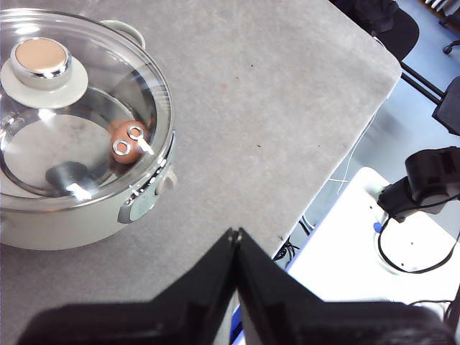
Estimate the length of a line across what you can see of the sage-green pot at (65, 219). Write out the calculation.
True span ≈ 26.2 cm
Opposite edges: (88, 18), (88, 244)
Apparent span = 244 − 18 = 226 px
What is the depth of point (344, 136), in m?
0.638
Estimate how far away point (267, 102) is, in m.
0.616
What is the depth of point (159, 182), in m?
0.360
